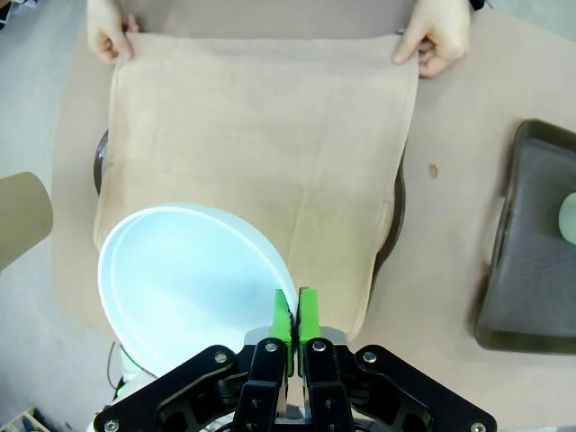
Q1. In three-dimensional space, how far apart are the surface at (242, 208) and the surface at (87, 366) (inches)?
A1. 84.3 inches

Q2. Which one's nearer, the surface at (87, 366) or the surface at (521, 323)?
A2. the surface at (521, 323)

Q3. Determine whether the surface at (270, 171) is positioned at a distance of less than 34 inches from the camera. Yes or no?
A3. yes

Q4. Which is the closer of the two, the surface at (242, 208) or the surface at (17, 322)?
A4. the surface at (242, 208)

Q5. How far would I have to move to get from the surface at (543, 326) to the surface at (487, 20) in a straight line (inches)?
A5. 16.5 inches

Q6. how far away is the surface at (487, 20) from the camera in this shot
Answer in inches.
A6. 12.3 inches

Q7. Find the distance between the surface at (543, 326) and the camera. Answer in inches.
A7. 13.3 inches

